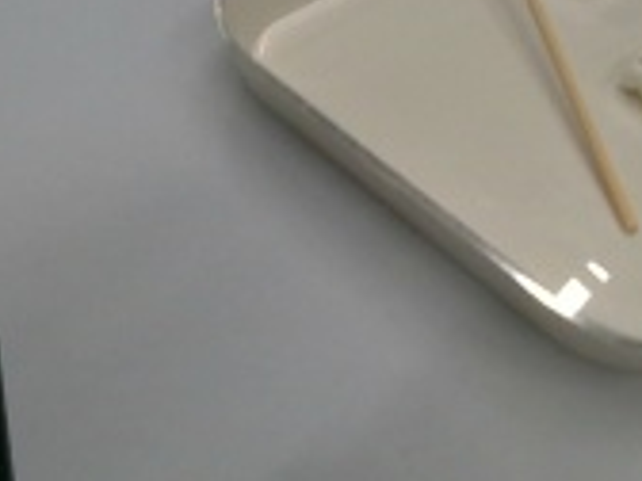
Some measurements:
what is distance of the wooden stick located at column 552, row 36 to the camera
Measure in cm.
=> 23.1 centimeters
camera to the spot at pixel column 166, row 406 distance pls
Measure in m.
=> 0.158 meters
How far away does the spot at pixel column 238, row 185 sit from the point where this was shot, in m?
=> 0.196 meters
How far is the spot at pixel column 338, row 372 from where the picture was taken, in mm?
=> 165 millimeters
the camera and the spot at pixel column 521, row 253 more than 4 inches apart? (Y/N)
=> Y
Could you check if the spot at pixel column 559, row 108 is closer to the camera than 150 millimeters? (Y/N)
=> N
